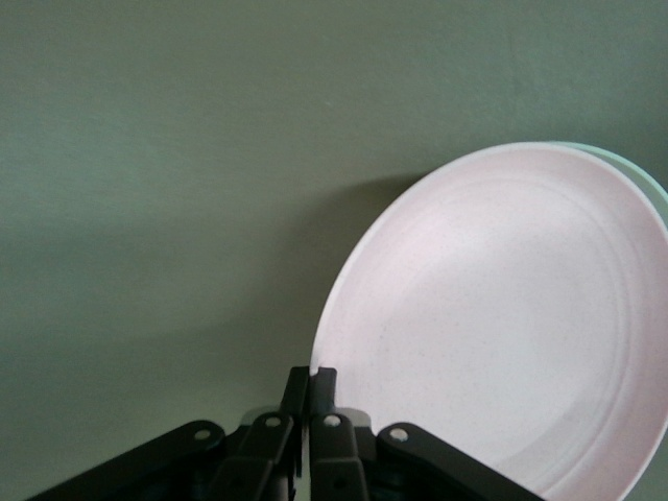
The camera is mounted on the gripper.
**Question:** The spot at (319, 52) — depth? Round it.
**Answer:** 23 cm

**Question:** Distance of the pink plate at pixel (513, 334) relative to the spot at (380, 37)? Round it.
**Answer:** 18 cm

